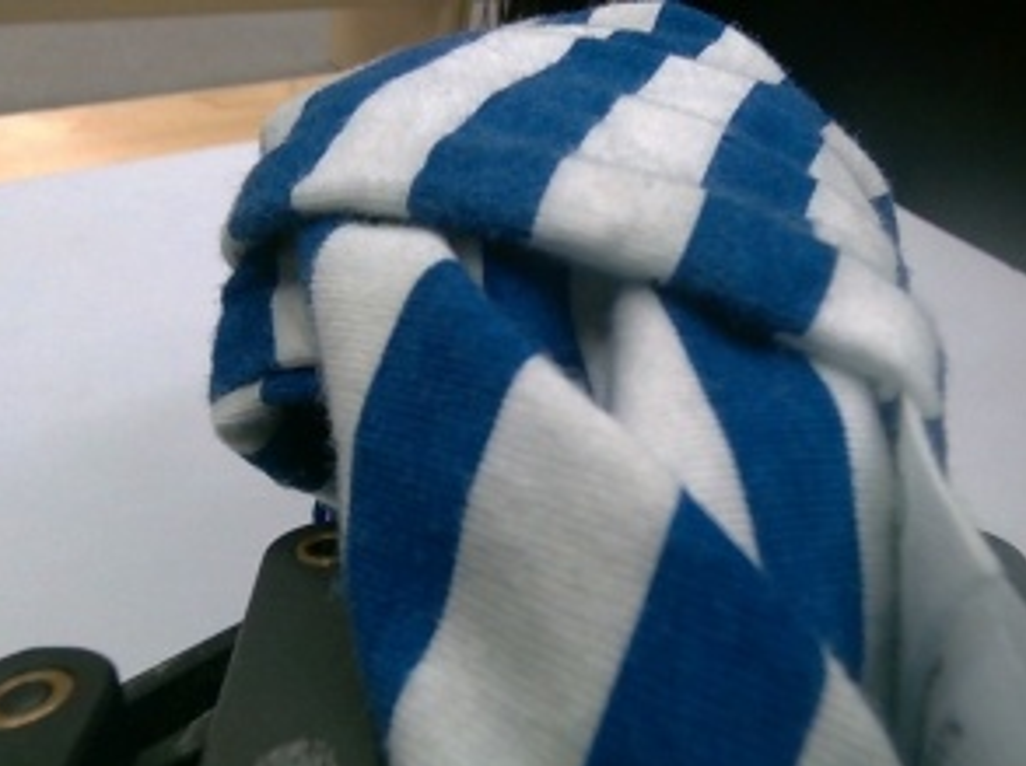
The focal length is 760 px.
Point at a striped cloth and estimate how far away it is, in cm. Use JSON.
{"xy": [579, 344], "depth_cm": 6.8}
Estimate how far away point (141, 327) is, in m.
0.250
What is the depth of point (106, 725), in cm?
6.4
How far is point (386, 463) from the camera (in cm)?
6.2
